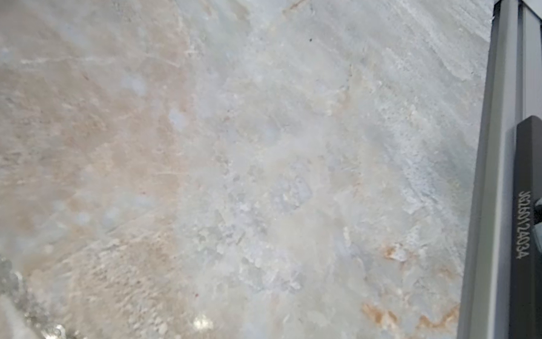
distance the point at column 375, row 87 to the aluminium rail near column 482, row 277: 9.8 cm.
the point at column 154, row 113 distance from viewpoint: 13.5 cm.
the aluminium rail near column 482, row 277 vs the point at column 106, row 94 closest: The point at column 106, row 94.
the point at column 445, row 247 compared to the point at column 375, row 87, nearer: The point at column 445, row 247.
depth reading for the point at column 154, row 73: 14.4 cm.
